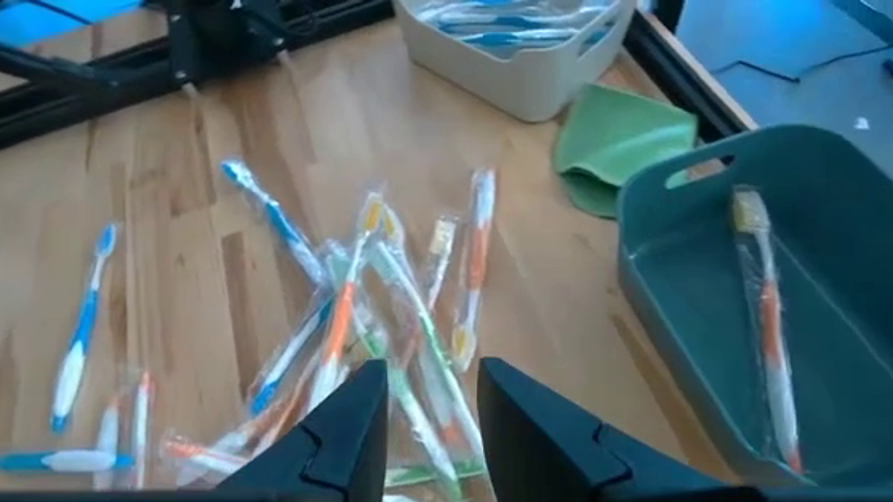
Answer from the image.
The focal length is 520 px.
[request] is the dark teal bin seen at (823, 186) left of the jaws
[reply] no
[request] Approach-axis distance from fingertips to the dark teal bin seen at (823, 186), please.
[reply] Projected onto the approach axis, the distance from the fingertips to the dark teal bin seen at (823, 186) comes to 8.9 inches.
